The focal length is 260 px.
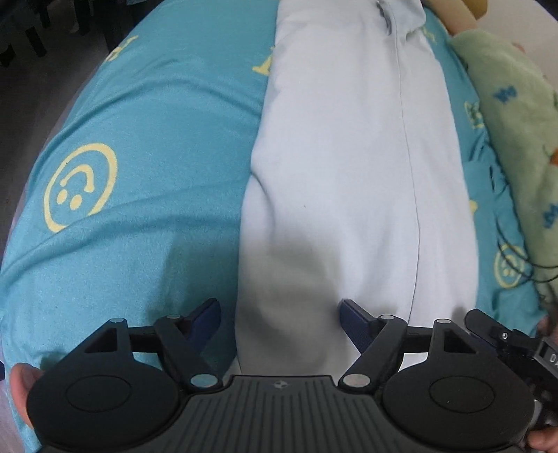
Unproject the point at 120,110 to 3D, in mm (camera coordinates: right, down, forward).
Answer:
(-140, -113, 167)

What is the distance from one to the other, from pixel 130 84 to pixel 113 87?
1.8 cm

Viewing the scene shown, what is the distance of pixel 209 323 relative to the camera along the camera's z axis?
0.391 feet

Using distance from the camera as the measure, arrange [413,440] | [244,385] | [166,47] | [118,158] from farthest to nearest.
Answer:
[166,47] > [118,158] > [244,385] > [413,440]

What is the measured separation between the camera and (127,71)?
6.86 inches

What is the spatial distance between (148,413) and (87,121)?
0.230 meters

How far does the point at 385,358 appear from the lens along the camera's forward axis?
0.070 metres

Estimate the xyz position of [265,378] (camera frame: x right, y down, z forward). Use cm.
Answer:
(-0.5, 3.6, 6.1)

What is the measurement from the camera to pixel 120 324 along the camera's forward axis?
85mm

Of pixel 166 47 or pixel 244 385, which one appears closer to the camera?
pixel 244 385

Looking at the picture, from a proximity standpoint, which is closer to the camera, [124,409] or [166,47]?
[124,409]

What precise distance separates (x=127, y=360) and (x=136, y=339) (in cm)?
2.7

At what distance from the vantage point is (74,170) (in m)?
0.148

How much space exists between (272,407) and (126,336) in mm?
62

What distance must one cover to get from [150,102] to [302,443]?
9.51 inches

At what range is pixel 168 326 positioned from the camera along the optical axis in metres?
0.090

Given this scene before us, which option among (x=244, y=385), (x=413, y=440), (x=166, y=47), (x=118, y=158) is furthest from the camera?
(x=166, y=47)

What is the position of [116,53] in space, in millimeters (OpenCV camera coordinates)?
(-176, -199, 172)

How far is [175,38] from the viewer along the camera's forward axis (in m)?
0.195

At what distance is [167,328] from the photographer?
8.9 cm

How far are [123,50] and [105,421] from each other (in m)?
0.309

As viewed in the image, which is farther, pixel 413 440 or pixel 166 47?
pixel 166 47

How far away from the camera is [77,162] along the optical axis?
0.491 ft
